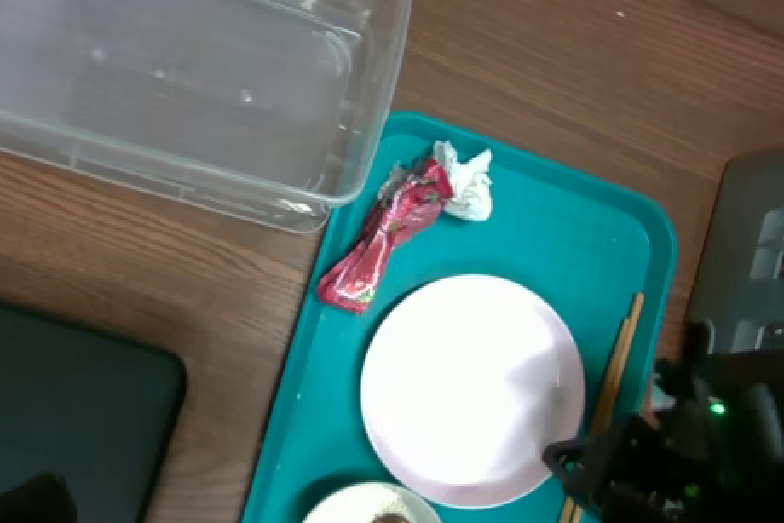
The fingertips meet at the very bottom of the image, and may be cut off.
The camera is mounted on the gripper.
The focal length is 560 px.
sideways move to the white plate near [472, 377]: right by 0.11m
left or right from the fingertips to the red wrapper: right
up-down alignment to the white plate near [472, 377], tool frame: down by 0.18m
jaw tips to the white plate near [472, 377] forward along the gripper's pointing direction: 0.32m
